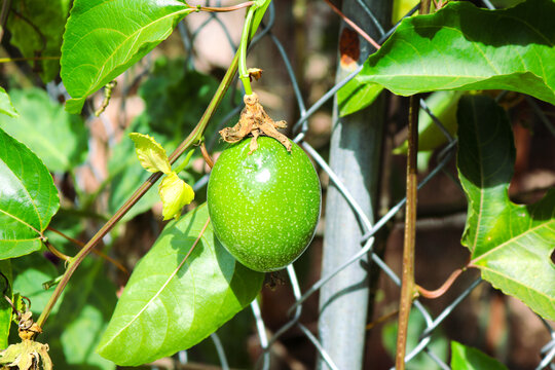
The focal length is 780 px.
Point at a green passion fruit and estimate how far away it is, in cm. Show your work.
Location: (264, 202)
Edge pixels: (258, 138), (270, 270)
Span in the image = √((270 - 258)² + (270 - 138)²) = 133 px
Real span ≈ 6.1 cm
Distance from the camera = focal length × real span / span in the image = 780 × 6.1 / 133 = 35.8 cm
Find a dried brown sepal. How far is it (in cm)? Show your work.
Location: (255, 125)
Edge pixels: (220, 131), (288, 139)
Span in the image = √((288 - 220)² + (139 - 131)²) = 68 px
Real span ≈ 3.2 cm
Distance from the camera = focal length × real span / span in the image = 780 × 3.2 / 68 = 36.7 cm
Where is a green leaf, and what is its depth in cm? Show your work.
Location: (501, 219)
Edge pixels: (468, 96), (546, 318)
Span in the image = √((546 - 468)² + (318 - 96)²) = 235 px
Real span ≈ 12.5 cm
Distance from the camera = focal length × real span / span in the image = 780 × 12.5 / 235 = 41.5 cm
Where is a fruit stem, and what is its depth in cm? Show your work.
Location: (244, 50)
Edge pixels: (245, 93), (249, 7)
Span in the image = √((249 - 245)² + (93 - 7)²) = 86 px
Real span ≈ 3.9 cm
Distance from the camera = focal length × real span / span in the image = 780 × 3.9 / 86 = 35.4 cm
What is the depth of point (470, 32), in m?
0.37
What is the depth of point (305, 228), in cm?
36.5
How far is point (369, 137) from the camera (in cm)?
41.8
